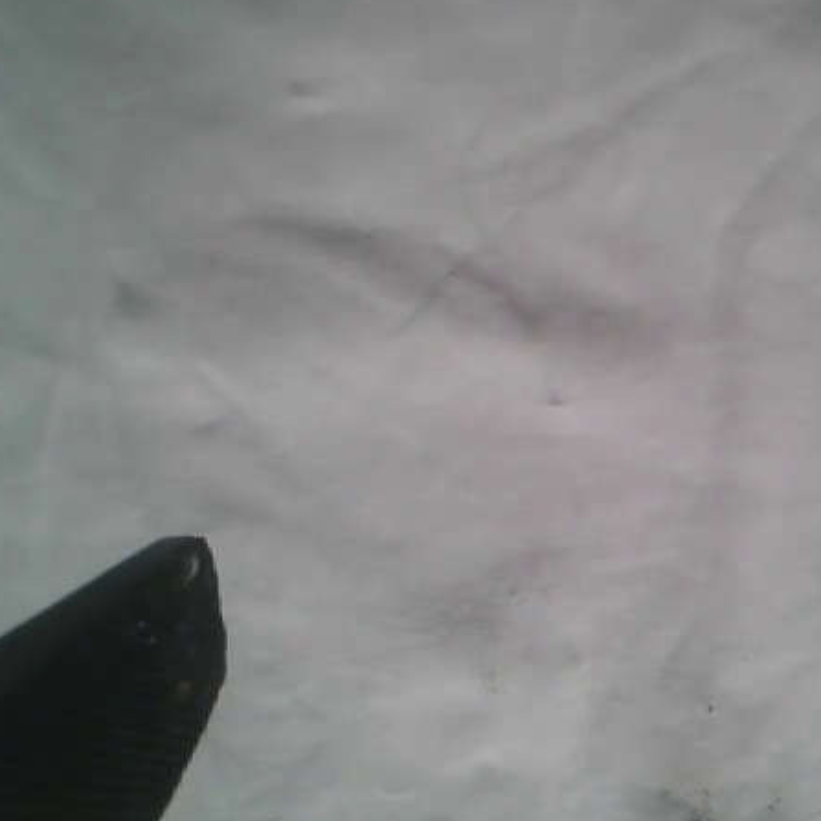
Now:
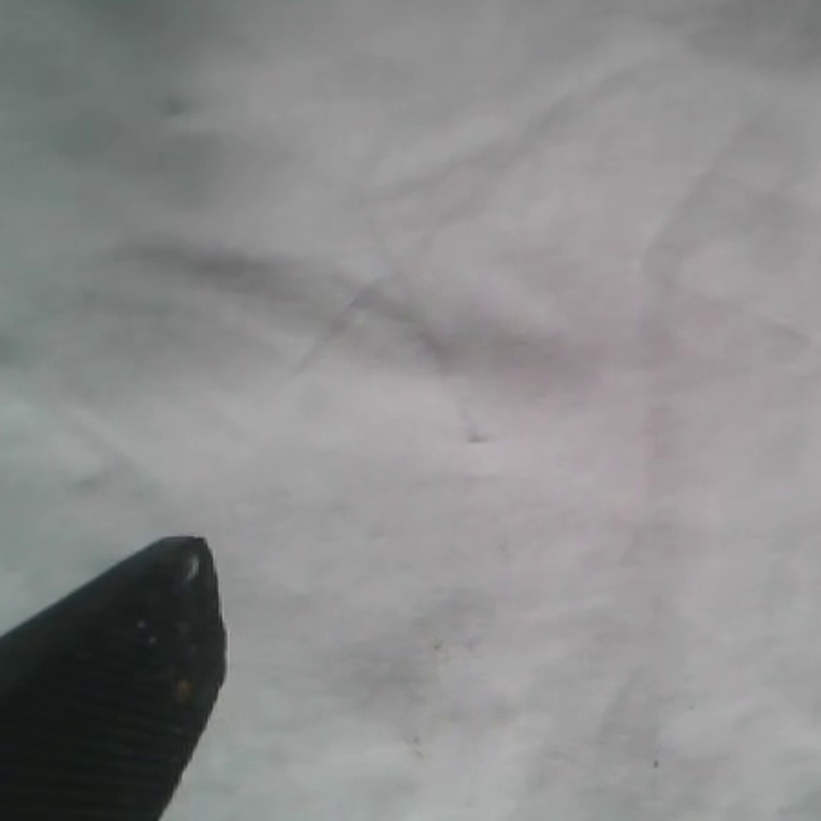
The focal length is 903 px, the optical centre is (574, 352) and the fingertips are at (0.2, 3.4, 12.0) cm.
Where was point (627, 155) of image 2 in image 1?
[705, 142]
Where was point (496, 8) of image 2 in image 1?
[593, 4]
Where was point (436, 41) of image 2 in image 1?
[535, 34]
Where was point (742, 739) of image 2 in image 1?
[791, 689]
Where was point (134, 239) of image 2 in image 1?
[255, 207]
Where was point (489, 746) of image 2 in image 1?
[557, 686]
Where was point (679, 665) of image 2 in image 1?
[735, 618]
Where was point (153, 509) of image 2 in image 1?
[264, 455]
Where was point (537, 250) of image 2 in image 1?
[619, 228]
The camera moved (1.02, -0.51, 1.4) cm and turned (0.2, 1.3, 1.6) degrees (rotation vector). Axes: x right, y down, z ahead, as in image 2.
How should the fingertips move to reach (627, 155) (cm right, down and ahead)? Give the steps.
In image 1: (705, 142)
Lens distortion: small
With the camera's turn undone = (705, 142) rotated by (-0.2, -1.3, -1.6) degrees = (678, 143)
Shift in x = 678 - 627 = 51 px
Pixels from centre = 678 - 574 = 104 px
Depth = (focal length * move right - pixels from centre * move ahead) / shift = (903 * 1.02 - 104 * 1.4) / 51 = (921.06 - 145.6) / 51 = 775.46 / 51 = 15.2 cm
Right of the camera = (x - centre x) * depth / focal length = (627 - 574) * 15.2 / 903 = 0.9 cm
Down from the camera = (y - centre y) * depth / focal length = (155 - 352) * 15.2 / 903 = -3.3 cm
Offset = (right, down, depth) - fingertips = (0.9, -3.3, 15.2) - (0.2, 3.4, 12.0) = (0.7, -6.7, 3.2) cm
Would the fingertips close on that exact spot? no
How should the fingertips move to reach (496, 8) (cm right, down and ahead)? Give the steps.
In image 1: (593, 4)
Lens distortion: small
With the camera's turn undone = (593, 4) rotated by (-0.2, -1.3, -1.6) degrees = (563, 8)
Shift in x = 563 - 496 = 67 px
Pixels from centre = 563 - 574 = -11 px
Depth = (focal length * move right - pixels from centre * move ahead) / shift = (903 * 1.02 - (-11) * 1.4) / 67 = (921.06 - (-15.4)) / 67 = 936.46 / 67 = 14.0 cm
Right of the camera = (x - centre x) * depth / focal length = (496 - 574) * 14.0 / 903 = -1.2 cm
Down from the camera = (y - centre y) * depth / focal length = (8 - 352) * 14.0 / 903 = -5.3 cm
Offset = (right, down, depth) - fingertips = (-1.2, -5.3, 14.0) - (0.2, 3.4, 12.0) = (-1.4, -8.7, 2.0) cm
Would the fingertips close on that exact spot? no
